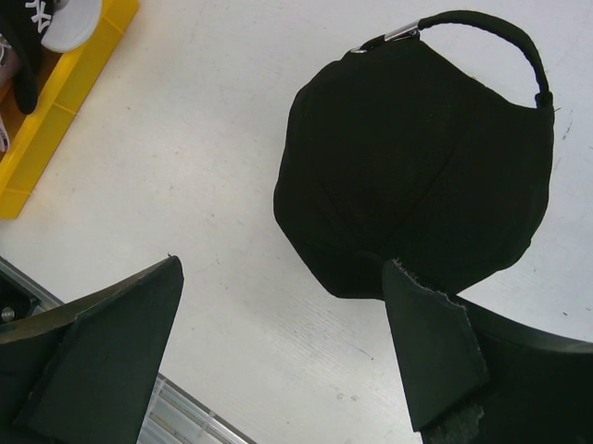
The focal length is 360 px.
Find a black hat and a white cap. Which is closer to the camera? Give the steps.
Black hat: pixel (414, 166), depth: about 16.7 cm
White cap: pixel (75, 22), depth: about 41.9 cm
Compare the depths: 16.7 < 41.9
Answer: black hat
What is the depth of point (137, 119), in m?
0.474
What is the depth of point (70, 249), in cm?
47.9
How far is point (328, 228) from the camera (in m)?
0.196
